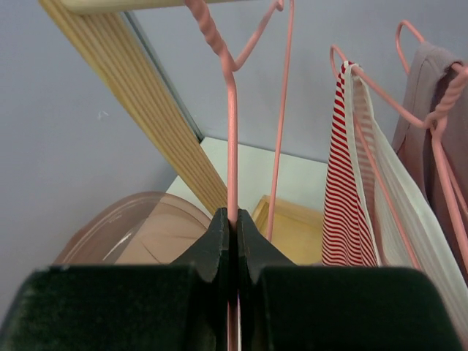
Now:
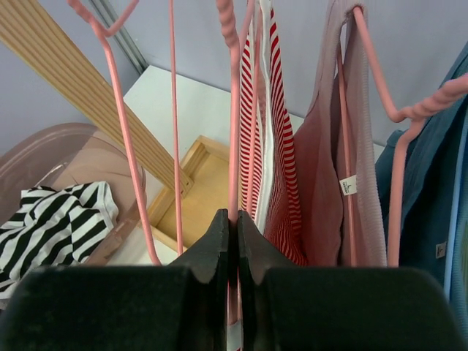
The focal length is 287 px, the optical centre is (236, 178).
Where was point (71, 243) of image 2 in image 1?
hidden
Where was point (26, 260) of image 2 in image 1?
hidden
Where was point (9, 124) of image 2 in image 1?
[92, 197]
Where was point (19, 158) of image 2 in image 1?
[97, 227]
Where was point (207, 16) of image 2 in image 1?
[266, 89]
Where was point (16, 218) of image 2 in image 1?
hidden
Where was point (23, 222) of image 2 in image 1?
hidden
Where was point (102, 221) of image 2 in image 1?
hidden
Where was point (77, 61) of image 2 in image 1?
[184, 133]
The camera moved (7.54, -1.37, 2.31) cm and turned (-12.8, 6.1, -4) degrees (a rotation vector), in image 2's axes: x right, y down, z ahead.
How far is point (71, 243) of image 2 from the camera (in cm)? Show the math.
Match in image 1: hidden, so can't triangulate
Depth by eye ≈ 59.3 cm
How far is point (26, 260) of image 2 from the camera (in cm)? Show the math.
Match in image 1: hidden, so can't triangulate
Depth by eye ≈ 56.9 cm
